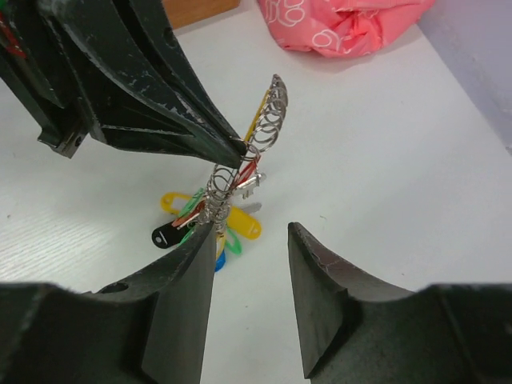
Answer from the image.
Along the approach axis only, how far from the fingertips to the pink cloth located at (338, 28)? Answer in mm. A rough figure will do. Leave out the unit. 358
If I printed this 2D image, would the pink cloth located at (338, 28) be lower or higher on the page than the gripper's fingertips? Higher.
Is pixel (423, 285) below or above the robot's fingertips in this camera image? Below.
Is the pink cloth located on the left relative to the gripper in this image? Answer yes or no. No.
